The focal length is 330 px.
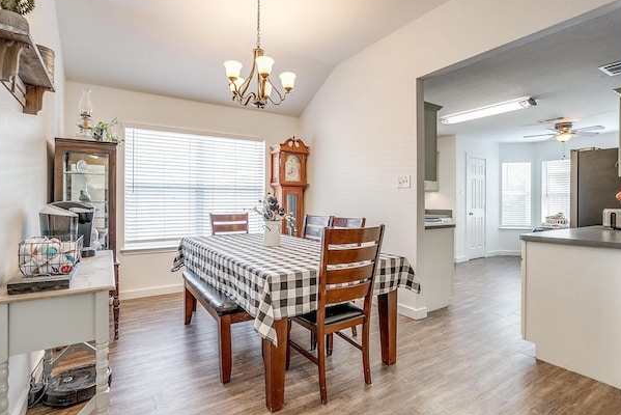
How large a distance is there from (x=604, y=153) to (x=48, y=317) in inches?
184

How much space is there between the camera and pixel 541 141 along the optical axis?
6.75 metres

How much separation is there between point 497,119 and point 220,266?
192 inches

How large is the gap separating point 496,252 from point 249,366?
647 cm

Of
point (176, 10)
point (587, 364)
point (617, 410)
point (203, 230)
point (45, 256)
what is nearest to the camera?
point (45, 256)

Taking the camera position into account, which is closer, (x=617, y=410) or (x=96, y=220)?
(x=617, y=410)

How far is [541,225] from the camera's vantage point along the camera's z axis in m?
6.51

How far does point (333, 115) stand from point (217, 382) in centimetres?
331

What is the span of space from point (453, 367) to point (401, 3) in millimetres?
2944

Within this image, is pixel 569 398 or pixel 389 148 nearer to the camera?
pixel 569 398

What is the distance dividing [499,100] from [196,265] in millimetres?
4238

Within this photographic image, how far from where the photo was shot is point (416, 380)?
2070mm

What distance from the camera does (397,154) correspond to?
10.8 feet

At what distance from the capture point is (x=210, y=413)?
1755mm

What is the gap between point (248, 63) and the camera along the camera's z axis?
3812 millimetres

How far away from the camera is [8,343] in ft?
4.10

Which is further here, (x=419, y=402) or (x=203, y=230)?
(x=203, y=230)

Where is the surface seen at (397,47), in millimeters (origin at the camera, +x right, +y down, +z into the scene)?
(878, -1613, 3282)

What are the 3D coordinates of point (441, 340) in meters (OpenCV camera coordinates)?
(1.07, 1.08, 2.66)

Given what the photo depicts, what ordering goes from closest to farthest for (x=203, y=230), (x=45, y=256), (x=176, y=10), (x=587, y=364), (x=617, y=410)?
1. (x=45, y=256)
2. (x=617, y=410)
3. (x=587, y=364)
4. (x=176, y=10)
5. (x=203, y=230)

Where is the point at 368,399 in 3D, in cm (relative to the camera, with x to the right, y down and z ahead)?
(33, 109, 186)

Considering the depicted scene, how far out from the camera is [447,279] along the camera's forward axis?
137 inches

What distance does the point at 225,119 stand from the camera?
446 cm
